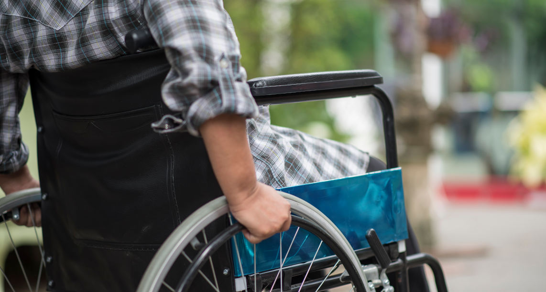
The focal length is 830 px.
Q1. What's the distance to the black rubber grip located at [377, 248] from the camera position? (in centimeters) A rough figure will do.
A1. 130

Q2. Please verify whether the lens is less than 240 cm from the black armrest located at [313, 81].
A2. Yes.

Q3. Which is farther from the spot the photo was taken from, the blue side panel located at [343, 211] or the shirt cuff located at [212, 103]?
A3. blue side panel

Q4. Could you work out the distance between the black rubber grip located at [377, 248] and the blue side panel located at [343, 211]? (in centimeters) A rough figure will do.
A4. 9

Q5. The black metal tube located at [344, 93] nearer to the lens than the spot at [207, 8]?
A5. No.

